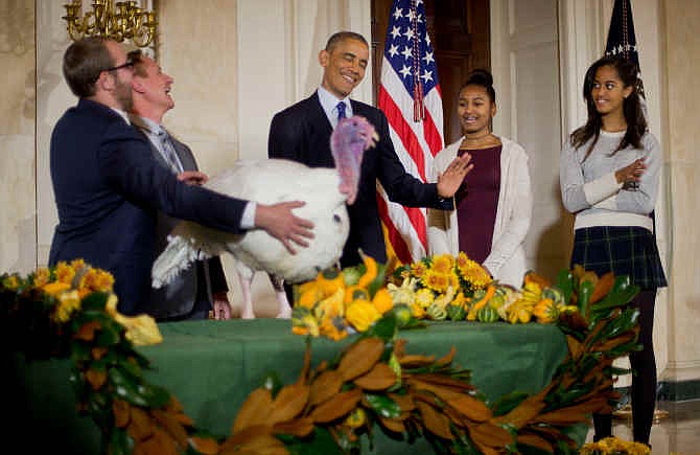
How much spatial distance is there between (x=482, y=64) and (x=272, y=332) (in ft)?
16.6

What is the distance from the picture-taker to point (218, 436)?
180cm

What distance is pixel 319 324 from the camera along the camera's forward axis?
199 cm

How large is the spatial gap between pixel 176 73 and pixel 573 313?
9.89 feet

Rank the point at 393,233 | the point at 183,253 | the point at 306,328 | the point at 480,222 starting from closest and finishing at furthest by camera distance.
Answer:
the point at 306,328, the point at 183,253, the point at 480,222, the point at 393,233

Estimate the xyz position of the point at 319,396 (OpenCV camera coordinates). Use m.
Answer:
(-0.06, 0.35, 1.82)

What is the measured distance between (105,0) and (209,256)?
2336mm

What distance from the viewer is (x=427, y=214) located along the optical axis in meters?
4.75

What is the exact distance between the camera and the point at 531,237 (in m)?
6.32

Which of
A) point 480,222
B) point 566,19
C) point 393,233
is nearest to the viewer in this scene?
point 480,222

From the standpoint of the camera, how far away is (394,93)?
5.12 metres

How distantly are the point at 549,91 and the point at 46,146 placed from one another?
3.58 metres

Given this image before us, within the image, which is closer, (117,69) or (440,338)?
(440,338)

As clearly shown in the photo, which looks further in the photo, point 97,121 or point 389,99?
point 389,99

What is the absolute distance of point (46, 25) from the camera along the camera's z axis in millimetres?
4379

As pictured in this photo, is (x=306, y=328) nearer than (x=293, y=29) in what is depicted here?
Yes

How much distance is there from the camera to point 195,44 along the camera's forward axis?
4883mm

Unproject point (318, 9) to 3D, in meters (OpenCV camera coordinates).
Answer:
(-0.19, -1.30, 5.32)

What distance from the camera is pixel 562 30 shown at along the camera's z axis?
6172 millimetres

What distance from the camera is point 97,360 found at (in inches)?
65.8

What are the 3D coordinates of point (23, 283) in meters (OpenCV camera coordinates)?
(-0.77, 0.13, 2.08)

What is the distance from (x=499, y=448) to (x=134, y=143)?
47.4 inches

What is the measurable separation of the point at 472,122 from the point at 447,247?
58cm
